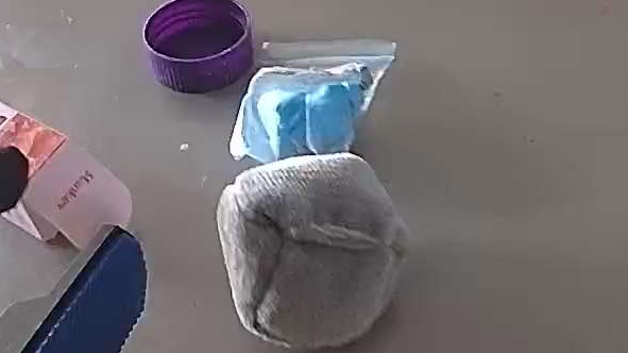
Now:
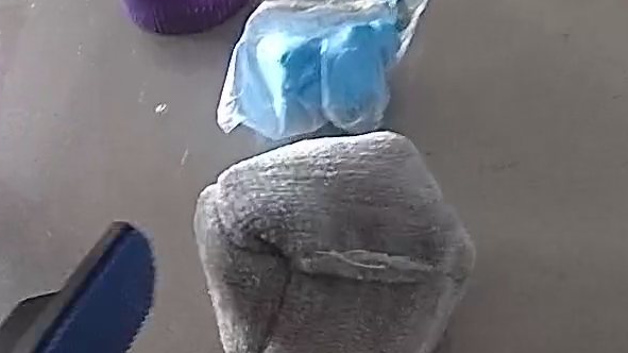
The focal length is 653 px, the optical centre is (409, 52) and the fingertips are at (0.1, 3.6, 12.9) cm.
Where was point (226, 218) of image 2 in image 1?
[242, 201]
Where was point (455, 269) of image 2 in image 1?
[394, 244]
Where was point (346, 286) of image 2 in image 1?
[321, 251]
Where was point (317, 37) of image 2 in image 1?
[302, 92]
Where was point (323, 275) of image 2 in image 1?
[306, 241]
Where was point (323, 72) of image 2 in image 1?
[307, 117]
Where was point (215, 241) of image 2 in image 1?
[235, 218]
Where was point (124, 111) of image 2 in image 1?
[154, 151]
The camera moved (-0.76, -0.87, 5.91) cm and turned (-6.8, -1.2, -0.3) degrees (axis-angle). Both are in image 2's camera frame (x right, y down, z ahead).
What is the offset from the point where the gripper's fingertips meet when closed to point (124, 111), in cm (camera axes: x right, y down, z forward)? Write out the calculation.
Same point in image 1: (154, 151)
Lens distortion: large, but it mostly cancels out here
With the camera's turn undone = (154, 151) rotated by (6.8, 1.2, 0.3) degrees = (172, 71)
Parallax in x = 172 - 124 = 48 px
Pixels from centre = 172 - 409 = -237 px
Depth = (focal length * move right - pixels from centre * move ahead) / parallax = (653 * (-0.76) - (-237) * 5.91) / 48 = (-496.28 - (-1400.67)) / 48 = 904.39 / 48 = 18.8 cm
Right of the camera ≈ -8.8 cm
Down from the camera ≈ 1.8 cm
Offset = (right, down, depth) - fingertips = (-8.8, 1.8, 18.8) - (0.1, 3.6, 12.9) = (-8.9, -1.8, 5.9) cm
Between the fingers? no
